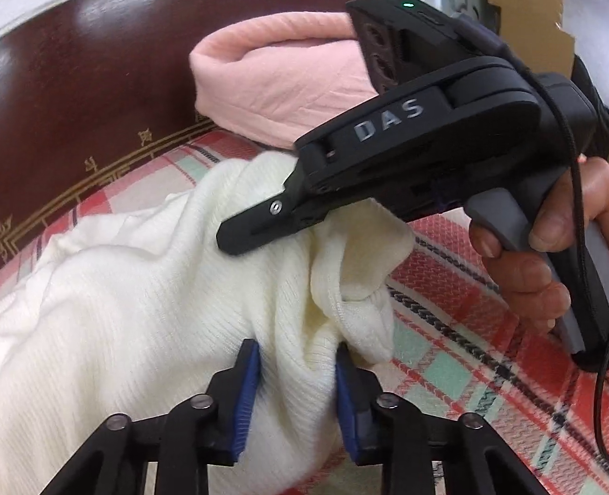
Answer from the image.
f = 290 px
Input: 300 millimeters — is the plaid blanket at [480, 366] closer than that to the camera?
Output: yes
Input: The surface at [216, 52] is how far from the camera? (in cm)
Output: ~25.4 centimeters
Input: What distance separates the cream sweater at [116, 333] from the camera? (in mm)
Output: ~112 millimeters
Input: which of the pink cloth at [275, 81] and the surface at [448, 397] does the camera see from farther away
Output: the pink cloth at [275, 81]
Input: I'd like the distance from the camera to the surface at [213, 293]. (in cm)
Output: ~12.9 centimeters
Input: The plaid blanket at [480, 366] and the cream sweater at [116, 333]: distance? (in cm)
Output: ~19.5 centimeters
